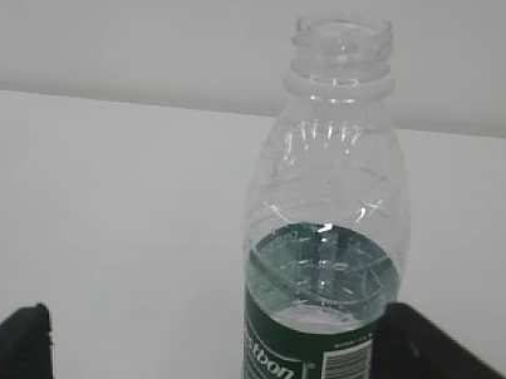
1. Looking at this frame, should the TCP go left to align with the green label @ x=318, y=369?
no
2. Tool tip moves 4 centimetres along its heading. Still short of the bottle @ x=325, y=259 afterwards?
yes
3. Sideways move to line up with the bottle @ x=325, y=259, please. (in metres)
0.040 right
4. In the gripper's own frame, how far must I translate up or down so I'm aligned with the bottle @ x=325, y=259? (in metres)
0.029 down
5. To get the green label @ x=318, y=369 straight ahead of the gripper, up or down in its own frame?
down
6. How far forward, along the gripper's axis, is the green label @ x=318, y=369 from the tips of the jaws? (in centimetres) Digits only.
7.4
